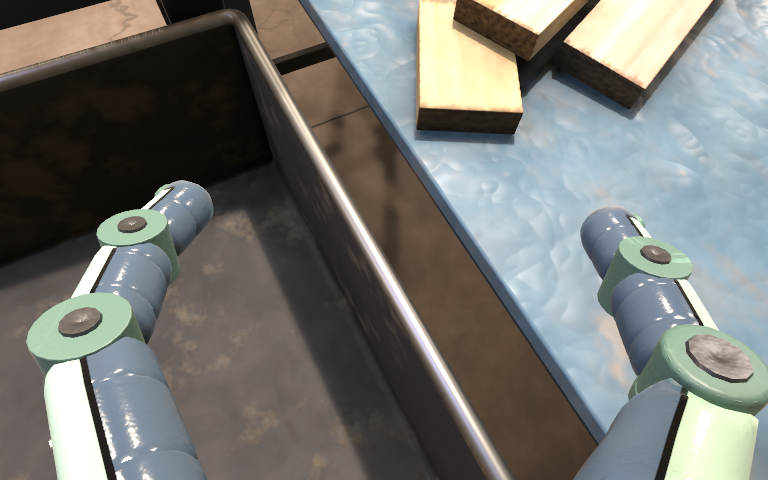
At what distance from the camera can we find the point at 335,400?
1.358 ft

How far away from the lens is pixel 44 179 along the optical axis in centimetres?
40.7

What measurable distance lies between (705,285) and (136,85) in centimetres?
41.5

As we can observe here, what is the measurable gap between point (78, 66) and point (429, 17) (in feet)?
0.89

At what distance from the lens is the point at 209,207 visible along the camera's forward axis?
89mm

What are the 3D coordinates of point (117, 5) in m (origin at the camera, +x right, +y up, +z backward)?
(-0.854, 0.752, -1.454)

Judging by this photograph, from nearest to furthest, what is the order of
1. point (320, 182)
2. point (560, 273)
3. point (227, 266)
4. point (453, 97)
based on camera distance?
point (560, 273) → point (453, 97) → point (320, 182) → point (227, 266)

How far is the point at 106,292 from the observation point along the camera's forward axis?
62 mm

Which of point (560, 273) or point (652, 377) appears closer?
point (652, 377)

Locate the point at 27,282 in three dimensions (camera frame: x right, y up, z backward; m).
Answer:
(-0.358, -0.043, -0.456)

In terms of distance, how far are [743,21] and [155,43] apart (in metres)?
0.41

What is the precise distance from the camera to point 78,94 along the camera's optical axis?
35.9 cm

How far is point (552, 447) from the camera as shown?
2.956ft

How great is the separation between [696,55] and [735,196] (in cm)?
9.7

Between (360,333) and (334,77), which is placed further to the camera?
(334,77)

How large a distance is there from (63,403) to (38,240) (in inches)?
20.51

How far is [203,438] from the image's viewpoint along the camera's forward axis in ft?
1.30

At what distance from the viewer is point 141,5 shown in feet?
4.78

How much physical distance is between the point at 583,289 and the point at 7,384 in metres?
0.49

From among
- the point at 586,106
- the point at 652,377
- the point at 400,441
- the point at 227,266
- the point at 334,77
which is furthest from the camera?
the point at 334,77

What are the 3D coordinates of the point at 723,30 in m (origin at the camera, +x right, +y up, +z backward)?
(0.204, 0.126, -0.273)

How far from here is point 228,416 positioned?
40.5 centimetres
